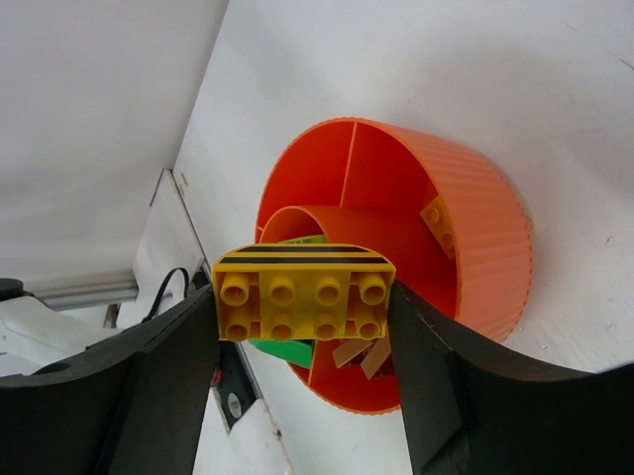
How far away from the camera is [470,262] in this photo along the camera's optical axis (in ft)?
0.472

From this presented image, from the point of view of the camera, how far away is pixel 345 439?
1.111ft

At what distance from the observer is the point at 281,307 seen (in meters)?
0.131

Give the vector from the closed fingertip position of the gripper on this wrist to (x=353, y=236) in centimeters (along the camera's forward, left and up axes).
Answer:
(2.1, -2.0, 2.1)

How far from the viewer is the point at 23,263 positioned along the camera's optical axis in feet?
2.127

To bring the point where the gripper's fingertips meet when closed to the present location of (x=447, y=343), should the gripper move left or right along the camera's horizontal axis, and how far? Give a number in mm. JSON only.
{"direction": "right", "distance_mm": 34}

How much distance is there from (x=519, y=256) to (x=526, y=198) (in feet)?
0.177

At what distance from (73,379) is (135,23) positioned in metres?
0.502

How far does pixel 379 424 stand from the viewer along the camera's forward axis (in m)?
0.306

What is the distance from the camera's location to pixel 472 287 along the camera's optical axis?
0.482 ft

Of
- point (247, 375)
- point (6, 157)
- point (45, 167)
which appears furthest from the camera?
point (45, 167)

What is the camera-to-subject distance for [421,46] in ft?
0.853

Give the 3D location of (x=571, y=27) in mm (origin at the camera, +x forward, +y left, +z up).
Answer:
(194, -126, 107)

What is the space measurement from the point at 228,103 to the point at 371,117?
0.236m

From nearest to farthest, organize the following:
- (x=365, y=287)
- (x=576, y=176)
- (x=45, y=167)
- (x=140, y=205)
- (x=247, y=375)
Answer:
(x=365, y=287) < (x=576, y=176) < (x=247, y=375) < (x=45, y=167) < (x=140, y=205)

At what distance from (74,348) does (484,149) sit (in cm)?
45.5

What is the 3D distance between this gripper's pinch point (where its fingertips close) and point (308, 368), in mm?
90

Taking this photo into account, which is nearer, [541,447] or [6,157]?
[541,447]

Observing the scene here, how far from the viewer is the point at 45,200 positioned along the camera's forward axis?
1.885 feet

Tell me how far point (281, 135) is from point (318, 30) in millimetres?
100

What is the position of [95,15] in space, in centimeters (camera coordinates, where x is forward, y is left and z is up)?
(42.3, 24.4, 24.6)

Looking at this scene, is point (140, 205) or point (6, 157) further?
point (140, 205)

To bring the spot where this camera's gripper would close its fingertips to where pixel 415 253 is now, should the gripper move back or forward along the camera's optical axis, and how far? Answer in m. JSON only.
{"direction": "forward", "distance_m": 0.044}

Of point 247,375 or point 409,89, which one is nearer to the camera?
point 409,89

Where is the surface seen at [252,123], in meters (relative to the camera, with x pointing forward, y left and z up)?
(0.428, 0.073, 0.128)

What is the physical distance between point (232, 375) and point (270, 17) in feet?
1.331

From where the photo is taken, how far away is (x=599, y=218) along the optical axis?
7.44 inches
